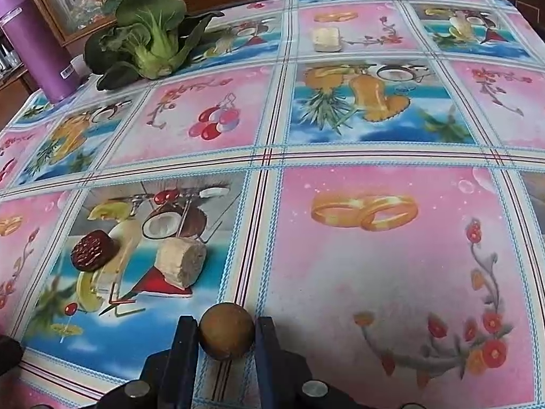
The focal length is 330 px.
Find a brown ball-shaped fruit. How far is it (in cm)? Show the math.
Pixel: (224, 326)
Edge pixels: (226, 302), (226, 359)
Size in pixels = 359 - 302 = 57 px
Real size ≈ 2.1 cm
Distance from the camera = focal length * real size / size in pixels = 330 * 2.1 / 57 = 12.2 cm
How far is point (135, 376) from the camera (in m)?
0.138
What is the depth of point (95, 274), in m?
0.185
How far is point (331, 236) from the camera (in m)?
0.151
